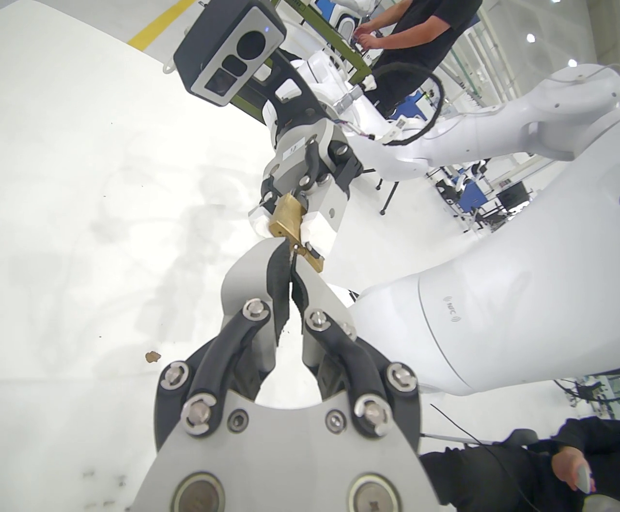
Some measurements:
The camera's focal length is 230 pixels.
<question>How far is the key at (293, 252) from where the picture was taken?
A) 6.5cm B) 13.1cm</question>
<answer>B) 13.1cm</answer>
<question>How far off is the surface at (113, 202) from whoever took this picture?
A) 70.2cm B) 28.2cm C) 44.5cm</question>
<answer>B) 28.2cm</answer>
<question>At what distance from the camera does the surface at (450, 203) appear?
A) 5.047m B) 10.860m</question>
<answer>A) 5.047m</answer>
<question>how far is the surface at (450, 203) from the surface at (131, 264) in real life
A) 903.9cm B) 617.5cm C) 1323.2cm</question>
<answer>B) 617.5cm</answer>
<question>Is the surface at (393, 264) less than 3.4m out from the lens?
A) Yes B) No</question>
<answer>A) Yes</answer>
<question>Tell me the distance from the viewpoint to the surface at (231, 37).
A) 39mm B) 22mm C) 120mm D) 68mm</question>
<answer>C) 120mm</answer>
